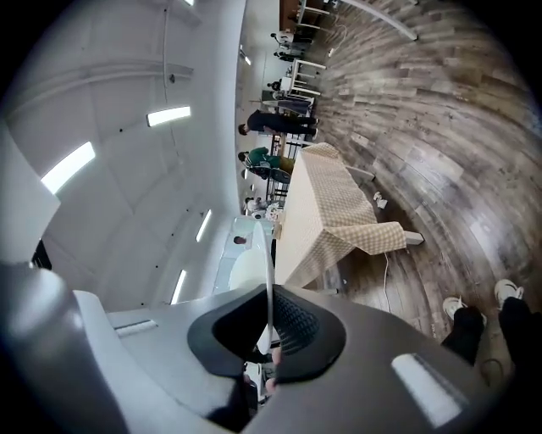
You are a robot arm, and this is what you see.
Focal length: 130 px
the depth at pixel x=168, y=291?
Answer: Roughly 267.9 cm
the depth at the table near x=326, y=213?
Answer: Roughly 45.1 cm
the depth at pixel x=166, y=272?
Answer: Roughly 276.9 cm
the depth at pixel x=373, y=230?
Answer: Roughly 36.7 cm
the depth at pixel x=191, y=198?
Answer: Roughly 411.0 cm
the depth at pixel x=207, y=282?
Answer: Roughly 349.1 cm
